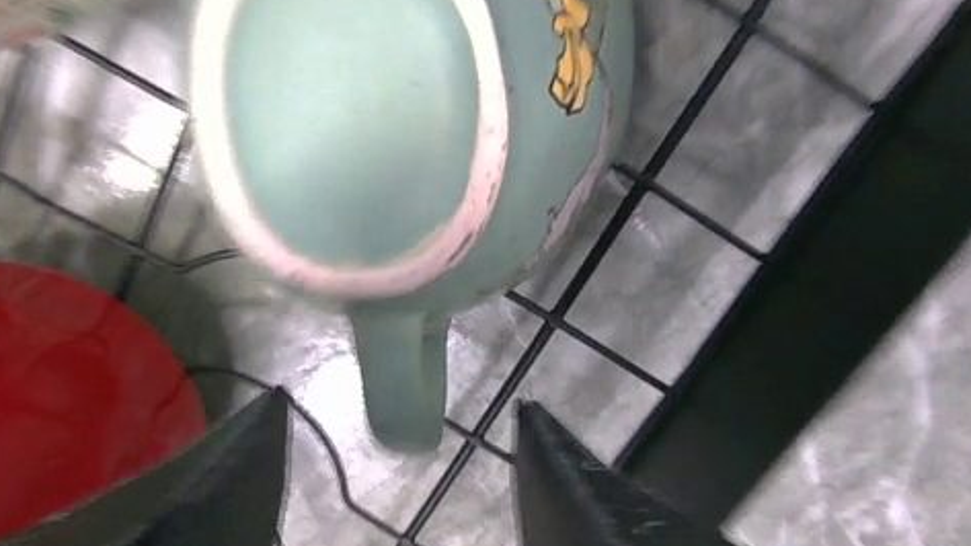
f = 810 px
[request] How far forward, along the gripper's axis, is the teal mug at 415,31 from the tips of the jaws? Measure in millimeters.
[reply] I'd say 11 mm.
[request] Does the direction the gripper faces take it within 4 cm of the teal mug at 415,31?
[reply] no
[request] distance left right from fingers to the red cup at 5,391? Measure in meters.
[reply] Best guess: 0.075 m to the left.
